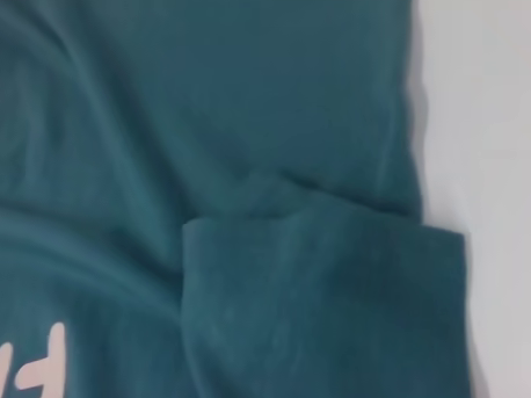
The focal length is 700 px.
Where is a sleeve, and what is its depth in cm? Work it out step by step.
Location: (325, 316)
Endpoints: (183, 330), (464, 330)
Span in pixels = 464 - 183 = 281 px
Actual span: about 10.3 cm
Depth = focal length * actual span / span in pixels = 700 * 10.3 / 281 = 25.7 cm
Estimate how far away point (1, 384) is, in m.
0.334
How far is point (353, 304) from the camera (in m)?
0.247
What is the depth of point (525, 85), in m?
0.284
